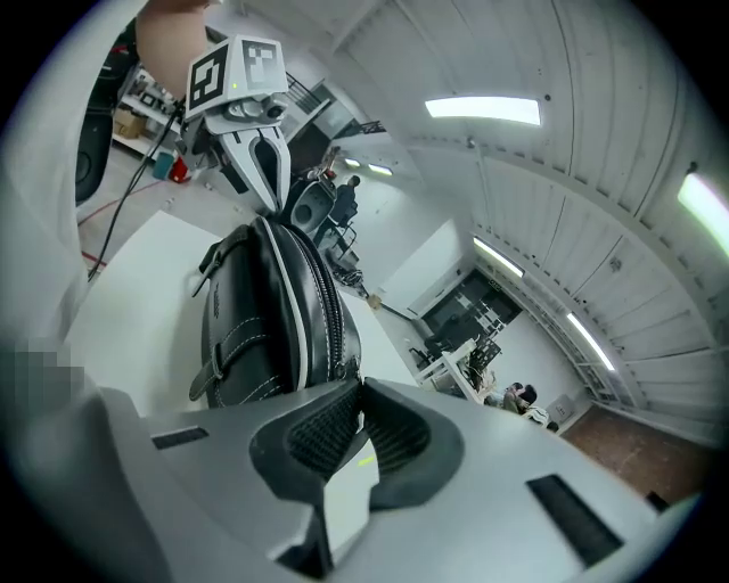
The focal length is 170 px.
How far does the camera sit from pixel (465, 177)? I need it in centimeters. 223.1 centimeters
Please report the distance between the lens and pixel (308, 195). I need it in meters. 0.967 meters
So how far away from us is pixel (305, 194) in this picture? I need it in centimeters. 95.7 centimeters
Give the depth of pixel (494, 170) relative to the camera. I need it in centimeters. 161.5 centimeters
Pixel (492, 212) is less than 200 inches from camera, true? Yes
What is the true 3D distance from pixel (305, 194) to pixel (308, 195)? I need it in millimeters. 16 millimeters
